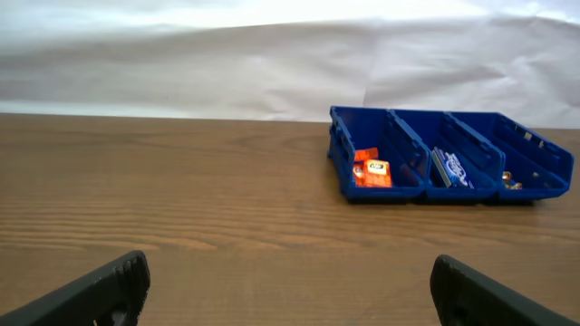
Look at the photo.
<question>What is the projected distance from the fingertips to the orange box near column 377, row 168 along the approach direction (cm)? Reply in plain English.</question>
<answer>30.3cm.</answer>
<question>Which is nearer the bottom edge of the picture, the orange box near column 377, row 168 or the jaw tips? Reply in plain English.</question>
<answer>The jaw tips are nearer the bottom of the picture than the orange box near column 377, row 168.</answer>
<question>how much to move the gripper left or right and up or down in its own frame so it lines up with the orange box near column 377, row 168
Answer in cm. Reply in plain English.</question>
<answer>It's 11.2cm right and 11.7cm down in the gripper's frame.</answer>
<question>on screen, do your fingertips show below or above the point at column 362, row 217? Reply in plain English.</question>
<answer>In the shot, the fingertips are below the point at column 362, row 217.</answer>
